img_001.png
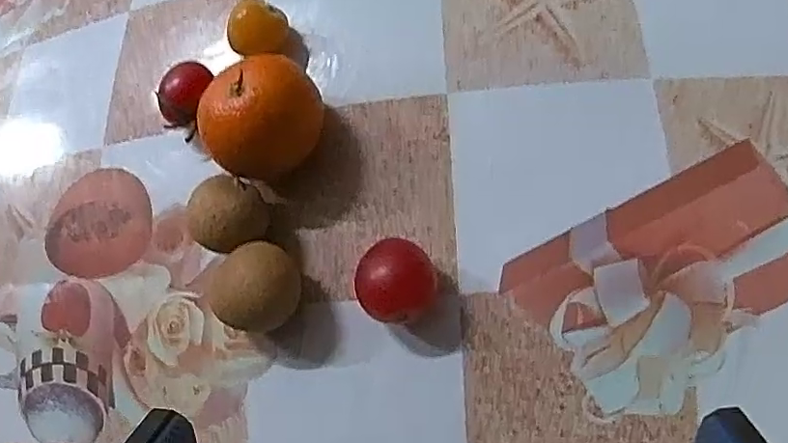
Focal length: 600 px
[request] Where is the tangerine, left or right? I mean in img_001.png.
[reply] left
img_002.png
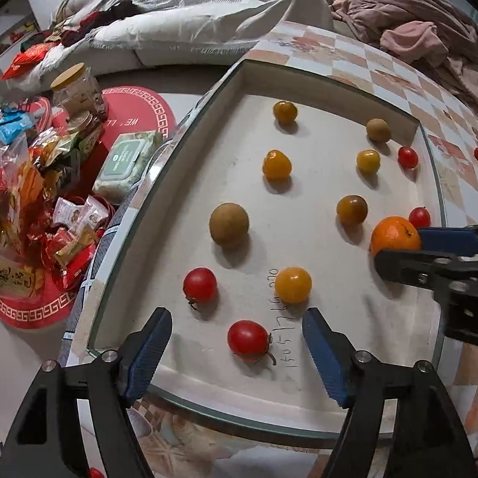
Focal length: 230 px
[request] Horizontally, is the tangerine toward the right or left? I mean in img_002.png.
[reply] right
